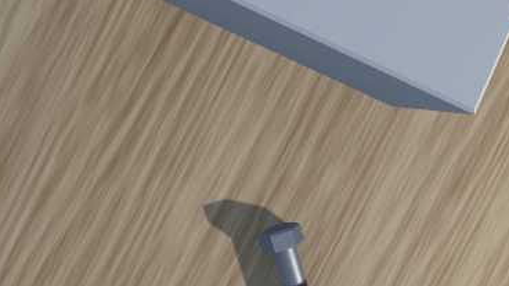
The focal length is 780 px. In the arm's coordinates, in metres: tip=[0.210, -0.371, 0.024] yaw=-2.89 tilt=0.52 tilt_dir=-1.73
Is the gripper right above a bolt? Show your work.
Bolt: pixel (292, 274)
Spot straight below the gripper: (263, 172)
Gap right in the picture ~ 0.007 m
Gap up in the picture ~ -0.025 m
Picture right, in the arm's axes = (cos(yaw), sin(yaw)) = (cos(-2.89), sin(-2.89)) = (-0.969, -0.249)
Picture up, in the arm's axes = (-sin(yaw), cos(yaw)) = (0.249, -0.969)
Move = gap right * picture right + gap up * picture up = 0.007 * (-0.969, -0.249) + (-0.025) * (0.249, -0.969) = (-0.013, 0.022) m
Target = tip + move = (0.210, -0.371) + (-0.013, 0.022) = (0.197, -0.349) m
Length of the move = sqrt((-0.013)**2 + 0.022**2) = 0.026 m
Lined up (within 0.02 m)? 0.026 >= 0.02, so no
